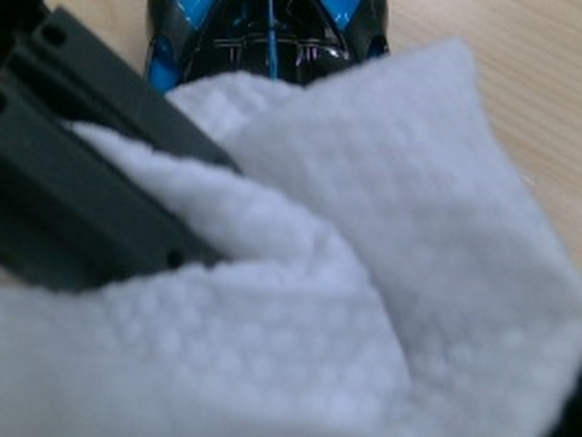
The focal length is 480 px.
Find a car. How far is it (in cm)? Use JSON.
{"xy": [293, 40], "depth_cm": 10.7}
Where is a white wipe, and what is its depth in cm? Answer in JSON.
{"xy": [315, 383], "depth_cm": 5.3}
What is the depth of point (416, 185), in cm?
5.6
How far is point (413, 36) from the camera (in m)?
0.162
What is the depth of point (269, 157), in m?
0.064
